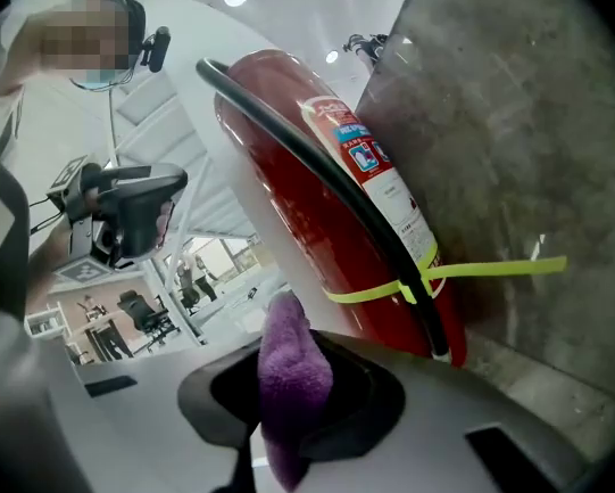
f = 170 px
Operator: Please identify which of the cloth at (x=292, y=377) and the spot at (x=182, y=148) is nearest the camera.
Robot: cloth at (x=292, y=377)
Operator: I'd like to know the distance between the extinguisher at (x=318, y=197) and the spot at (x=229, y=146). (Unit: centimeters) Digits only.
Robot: 22.4
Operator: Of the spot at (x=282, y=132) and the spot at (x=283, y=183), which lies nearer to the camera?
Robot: spot at (x=282, y=132)
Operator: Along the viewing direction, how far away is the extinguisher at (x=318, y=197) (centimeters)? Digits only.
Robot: 12.0
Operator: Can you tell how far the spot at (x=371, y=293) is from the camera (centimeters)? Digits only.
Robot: 12.4
